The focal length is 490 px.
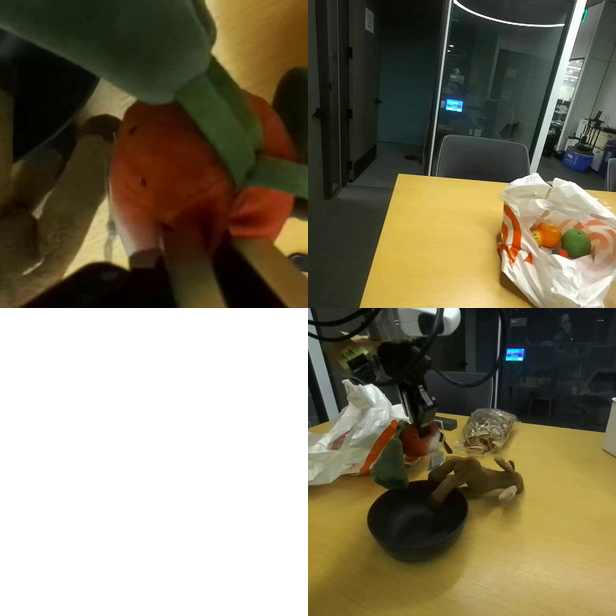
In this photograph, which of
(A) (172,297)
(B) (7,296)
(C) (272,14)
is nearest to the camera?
(A) (172,297)

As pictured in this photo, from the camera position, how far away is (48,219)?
0.234m

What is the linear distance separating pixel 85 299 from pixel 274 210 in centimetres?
6.1

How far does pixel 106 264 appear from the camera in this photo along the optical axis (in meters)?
0.120

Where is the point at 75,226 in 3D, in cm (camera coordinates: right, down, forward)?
(-3.9, 3.5, 23.6)

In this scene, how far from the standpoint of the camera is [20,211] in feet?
0.782

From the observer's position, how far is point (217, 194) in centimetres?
13.3

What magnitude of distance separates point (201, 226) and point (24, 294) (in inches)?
5.03

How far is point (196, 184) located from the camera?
13.3cm

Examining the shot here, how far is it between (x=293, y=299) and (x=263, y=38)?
243 mm

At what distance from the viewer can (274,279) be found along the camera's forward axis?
11.6 cm

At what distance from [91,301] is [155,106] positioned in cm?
6.2

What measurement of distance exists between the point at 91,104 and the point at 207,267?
0.208 m

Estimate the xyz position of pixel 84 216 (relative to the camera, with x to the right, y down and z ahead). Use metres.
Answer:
(-0.035, 0.031, 0.240)

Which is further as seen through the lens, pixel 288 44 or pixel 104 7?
pixel 288 44

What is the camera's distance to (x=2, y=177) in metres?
0.229

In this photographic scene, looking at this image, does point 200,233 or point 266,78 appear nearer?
point 200,233

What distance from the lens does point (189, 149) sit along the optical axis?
0.136 metres

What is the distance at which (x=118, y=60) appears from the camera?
140 millimetres

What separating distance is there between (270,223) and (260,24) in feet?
0.680

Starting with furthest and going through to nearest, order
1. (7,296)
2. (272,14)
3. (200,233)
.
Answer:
(272,14), (7,296), (200,233)

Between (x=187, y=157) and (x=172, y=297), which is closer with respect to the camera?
(x=172, y=297)

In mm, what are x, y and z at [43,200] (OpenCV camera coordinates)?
(-58, 24, 252)
